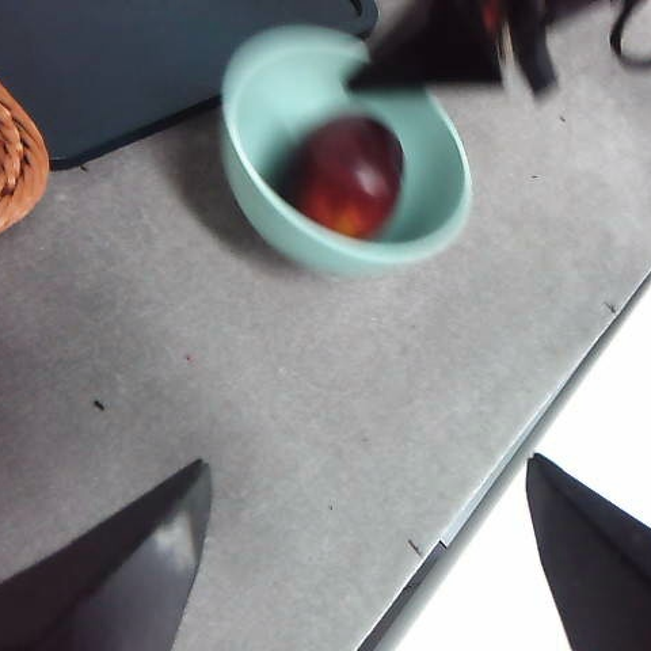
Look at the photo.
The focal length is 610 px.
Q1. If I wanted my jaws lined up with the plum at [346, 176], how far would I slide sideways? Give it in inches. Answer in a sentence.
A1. Measured sideways from the fingers, the position of the plum at [346, 176] is 0.5 inches to the left.

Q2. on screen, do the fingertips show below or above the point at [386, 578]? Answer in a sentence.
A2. The fingertips appear above the point at [386, 578] in the picture.

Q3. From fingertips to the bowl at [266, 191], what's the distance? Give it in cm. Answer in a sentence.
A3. Right now, the bowl at [266, 191] is 17.4 centimetres from the gripper tips.

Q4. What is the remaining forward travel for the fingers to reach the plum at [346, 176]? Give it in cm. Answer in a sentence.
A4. Along where the gripper points, the separation between its tips and the plum at [346, 176] is 19.3 centimetres.

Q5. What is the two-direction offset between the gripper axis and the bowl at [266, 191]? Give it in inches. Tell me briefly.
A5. It's 1.8 inches to the left and 1.3 inches up.

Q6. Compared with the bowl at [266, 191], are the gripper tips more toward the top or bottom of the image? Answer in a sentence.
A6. The gripper tips are nearer the bottom of the image than the bowl at [266, 191].

